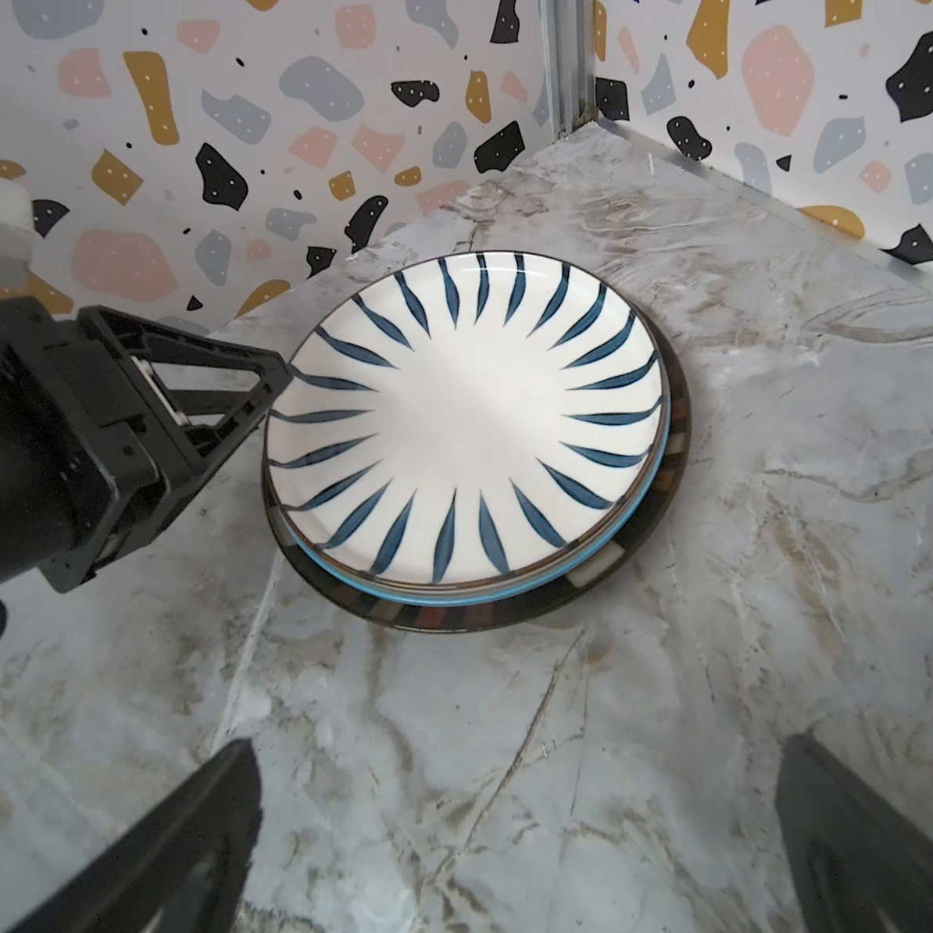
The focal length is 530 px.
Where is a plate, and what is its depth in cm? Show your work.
Position in the image: (466, 424)
Opposite edges: (275, 495), (660, 361)
Apparent span = sqrt((660 - 275)**2 + (495 - 361)**2) = 408 px
True span ~ 19.9 cm
Depth = focal length * true span / apparent span = 530 * 19.9 / 408 = 25.9 cm
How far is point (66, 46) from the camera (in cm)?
31.2
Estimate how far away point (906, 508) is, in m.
0.247
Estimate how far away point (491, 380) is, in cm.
28.7
